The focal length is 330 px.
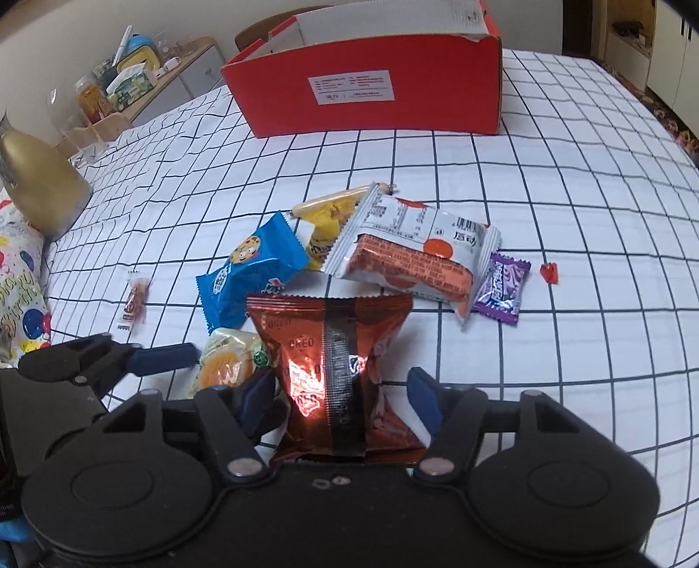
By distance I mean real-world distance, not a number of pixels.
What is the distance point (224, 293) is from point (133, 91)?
36.71 inches

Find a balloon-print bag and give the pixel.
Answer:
[22,297]

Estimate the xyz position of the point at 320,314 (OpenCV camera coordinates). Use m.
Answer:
(-0.009, 0.007, 0.140)

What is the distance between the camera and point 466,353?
181mm

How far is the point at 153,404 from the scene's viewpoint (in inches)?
2.91

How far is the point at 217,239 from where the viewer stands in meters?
0.287

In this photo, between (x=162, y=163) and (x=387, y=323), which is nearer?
(x=387, y=323)

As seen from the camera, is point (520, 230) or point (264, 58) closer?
point (520, 230)

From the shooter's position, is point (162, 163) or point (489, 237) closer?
point (489, 237)

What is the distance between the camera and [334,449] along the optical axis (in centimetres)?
12.1

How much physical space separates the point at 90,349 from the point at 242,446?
0.160 metres

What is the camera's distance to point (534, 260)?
0.197 m

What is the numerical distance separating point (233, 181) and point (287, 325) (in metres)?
0.254

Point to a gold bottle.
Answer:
(39,184)

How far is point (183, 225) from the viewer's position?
12.36 inches

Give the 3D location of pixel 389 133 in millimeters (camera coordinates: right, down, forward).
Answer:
(48, -169, 301)

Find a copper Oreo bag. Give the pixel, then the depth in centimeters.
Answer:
[332, 350], 13.3 centimeters

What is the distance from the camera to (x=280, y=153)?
0.331 meters

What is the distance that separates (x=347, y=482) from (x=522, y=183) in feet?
0.871

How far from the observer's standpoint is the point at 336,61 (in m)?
0.240

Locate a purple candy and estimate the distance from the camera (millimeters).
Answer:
(503,284), 186 millimeters
